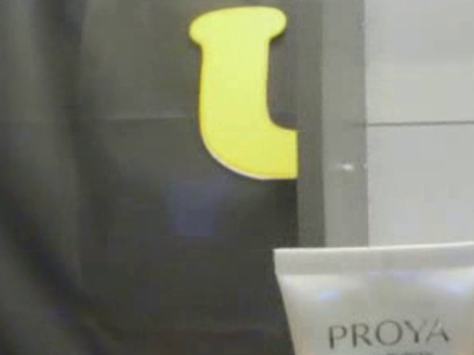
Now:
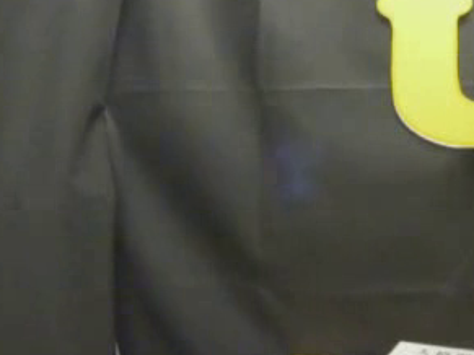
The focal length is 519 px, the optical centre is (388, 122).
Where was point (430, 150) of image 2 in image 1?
[238, 181]
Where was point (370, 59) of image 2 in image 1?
[180, 86]
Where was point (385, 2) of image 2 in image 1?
[198, 27]
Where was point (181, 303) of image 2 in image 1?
[21, 335]
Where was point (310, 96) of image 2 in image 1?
[121, 126]
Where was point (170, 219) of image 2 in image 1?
[5, 249]
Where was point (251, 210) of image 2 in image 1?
[72, 243]
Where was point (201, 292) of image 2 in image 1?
[36, 324]
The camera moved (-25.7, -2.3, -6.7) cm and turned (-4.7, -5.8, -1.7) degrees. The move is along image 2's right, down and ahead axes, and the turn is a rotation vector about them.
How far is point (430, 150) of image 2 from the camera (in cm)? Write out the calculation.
Match in image 1: (238, 181)
Lens distortion: too large to triangulate
Depth ~ 96.4 cm
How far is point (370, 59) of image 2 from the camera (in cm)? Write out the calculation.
Match in image 1: (180, 86)
Lens distortion: too large to triangulate
Depth ~ 100.2 cm
